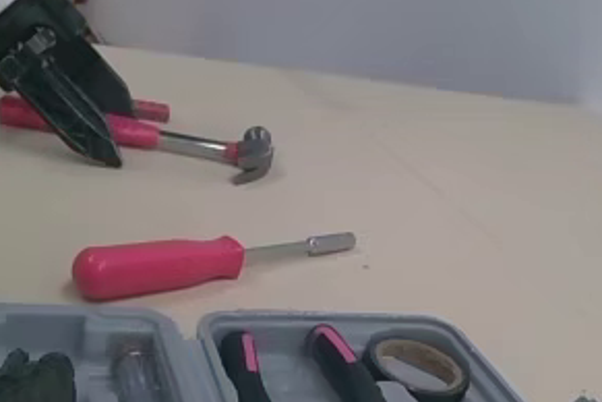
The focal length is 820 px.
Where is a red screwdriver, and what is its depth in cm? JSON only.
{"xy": [141, 268], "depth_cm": 35.8}
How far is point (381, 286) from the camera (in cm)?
42.4
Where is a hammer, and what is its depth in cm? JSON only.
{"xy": [251, 154], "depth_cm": 52.1}
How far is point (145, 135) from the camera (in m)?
0.52
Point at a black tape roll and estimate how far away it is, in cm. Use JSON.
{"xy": [389, 353], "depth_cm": 34.3}
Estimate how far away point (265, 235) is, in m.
0.45
